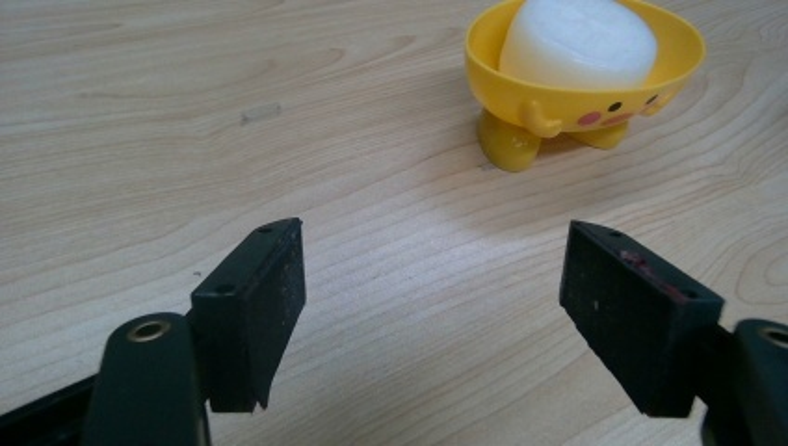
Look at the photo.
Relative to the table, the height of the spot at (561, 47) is 6 cm.
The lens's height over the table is 15 cm.
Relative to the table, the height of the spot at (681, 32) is 5 cm.
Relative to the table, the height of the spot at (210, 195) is 0 cm.
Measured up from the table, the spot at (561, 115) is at 4 cm.
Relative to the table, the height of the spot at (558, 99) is 5 cm.
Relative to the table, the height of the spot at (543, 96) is 5 cm.
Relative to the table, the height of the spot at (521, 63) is 5 cm.
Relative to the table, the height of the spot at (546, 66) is 5 cm.
